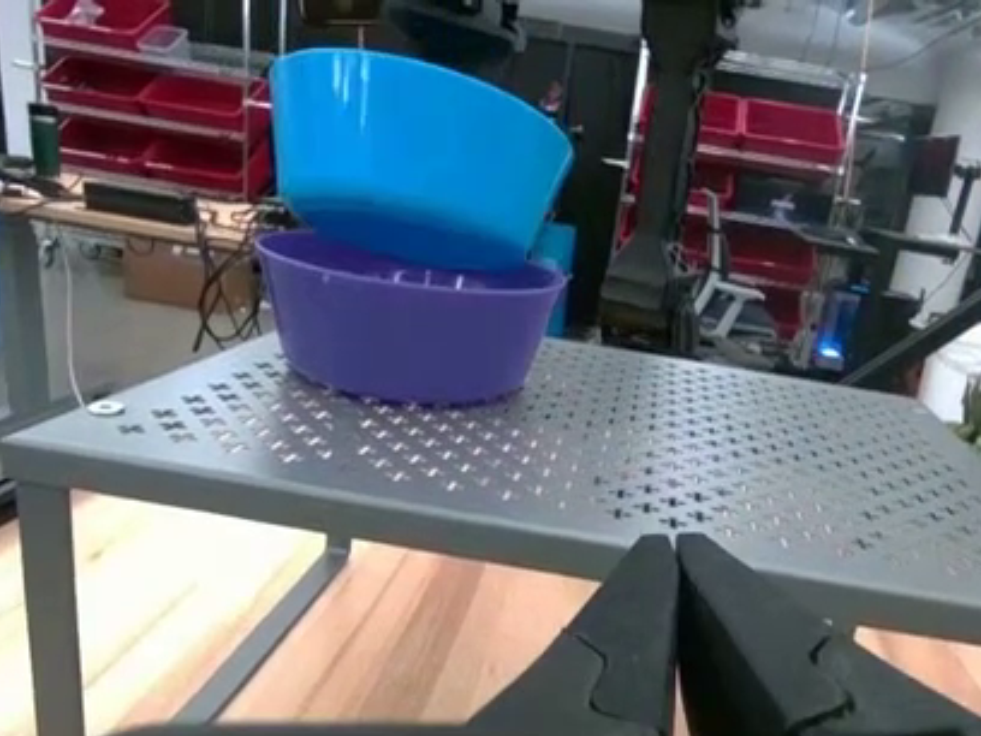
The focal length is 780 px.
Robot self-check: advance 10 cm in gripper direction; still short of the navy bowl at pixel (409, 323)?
yep
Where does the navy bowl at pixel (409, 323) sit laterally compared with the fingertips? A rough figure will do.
Something like 0.08 m to the left.
